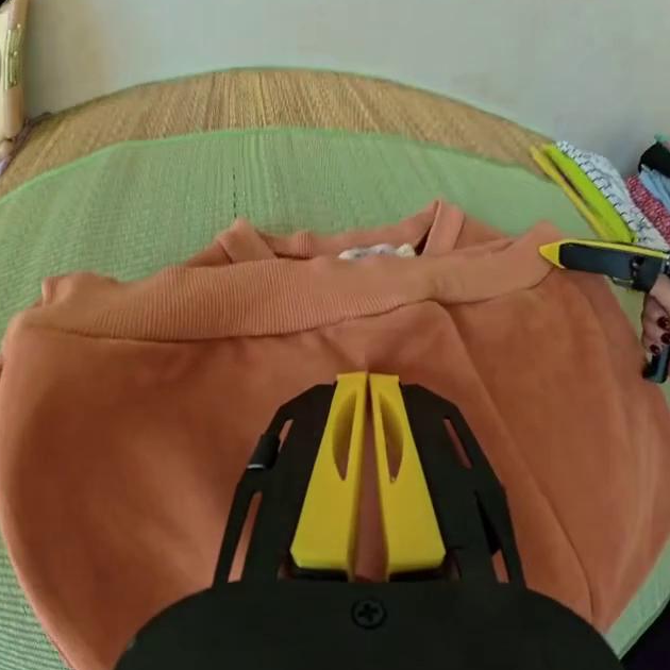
larger camera distance the point at (322, 154) or the point at (164, 197): the point at (322, 154)
camera depth of the point at (268, 184): 11.2 inches
range to the point at (239, 181): 11.1 inches
the point at (269, 213) depth from viewpoint: 10.5 inches
spatial distance the point at (322, 154) to the point at (567, 178): 21.3 inches
farther from camera (the point at (380, 191) vs the point at (567, 178)): the point at (567, 178)
Euclidean the point at (269, 213)–the point at (380, 191): 5.0 inches
